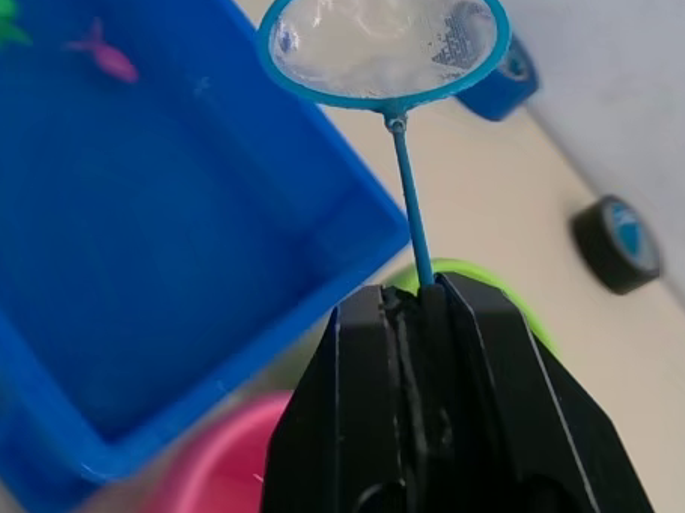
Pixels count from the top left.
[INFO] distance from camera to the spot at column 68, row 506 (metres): 0.22
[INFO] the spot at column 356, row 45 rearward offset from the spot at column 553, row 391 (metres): 0.13
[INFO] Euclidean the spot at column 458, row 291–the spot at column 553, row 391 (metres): 0.02
